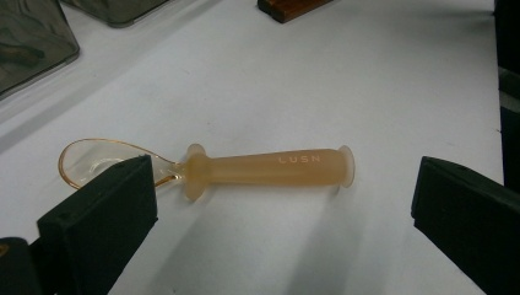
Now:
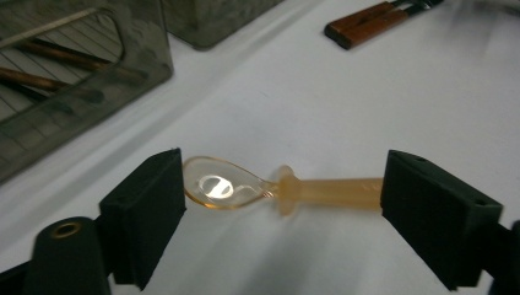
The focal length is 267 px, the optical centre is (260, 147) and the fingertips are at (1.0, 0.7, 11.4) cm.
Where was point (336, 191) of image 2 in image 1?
[251, 167]
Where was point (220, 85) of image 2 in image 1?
[135, 63]
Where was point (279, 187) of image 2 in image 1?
[186, 168]
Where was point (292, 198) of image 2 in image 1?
[201, 179]
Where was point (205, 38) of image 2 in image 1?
[121, 14]
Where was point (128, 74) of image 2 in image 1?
[16, 53]
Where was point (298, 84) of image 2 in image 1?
[224, 58]
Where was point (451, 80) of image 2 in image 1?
[389, 50]
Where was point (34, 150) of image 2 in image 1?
out of view
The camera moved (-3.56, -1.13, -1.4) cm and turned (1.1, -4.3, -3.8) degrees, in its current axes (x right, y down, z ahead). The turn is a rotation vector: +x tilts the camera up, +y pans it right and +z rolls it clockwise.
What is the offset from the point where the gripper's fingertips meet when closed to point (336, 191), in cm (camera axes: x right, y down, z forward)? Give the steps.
Match in image 1: (251, 167)
Lens distortion: small
Without the rotation = (251, 167) rotated by (-1.1, 4.3, 3.8) degrees = (270, 172)
Parallax in x = 270 - 336 = -66 px
Pixels from centre = 270 - 260 = 10 px
Depth = (focal length * move right - pixels from centre * move ahead) / parallax = (267 * (-3.56) - 10 * (-1.4)) / (-66) = (-950.52 - (-14)) / (-66) = -936.52 / (-66) = 14.2 cm
Right of the camera = (x - centre x) * depth / focal length = (336 - 260) * 14.2 / 267 = 4.0 cm
Down from the camera = (y - centre y) * depth / focal length = (191 - 147) * 14.2 / 267 = 2.3 cm
From the fingertips = (right, down, depth) - fingertips = (4.0, 2.3, 14.2) - (1.0, 0.7, 11.4) = (3.0, 1.6, 2.8) cm
Is that point where the fingertips would close? no
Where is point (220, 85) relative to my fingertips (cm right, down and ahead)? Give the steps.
Match in image 1: (135, 63)
Lens distortion: small
Without the rotation = (135, 63) rotated by (-1.1, 4.3, 3.8) degrees = (165, 64)
Parallax in x = 165 - 220 = -55 px
Pixels from centre = 165 - 260 = -95 px
Depth = (focal length * move right - pixels from centre * move ahead) / parallax = (267 * (-3.56) - (-95) * (-1.4)) / (-55) = (-950.52 - 133) / (-55) = -1083.52 / (-55) = 19.7 cm
Right of the camera = (x - centre x) * depth / focal length = (220 - 260) * 19.7 / 267 = -3.0 cm
Down from the camera = (y - centre y) * depth / focal length = (85 - 147) * 19.7 / 267 = -4.6 cm
From the fingertips = (right, down, depth) - fingertips = (-3.0, -4.6, 19.7) - (1.0, 0.7, 11.4) = (-4.0, -5.3, 8.3) cm
Is that point where the fingertips would close? no
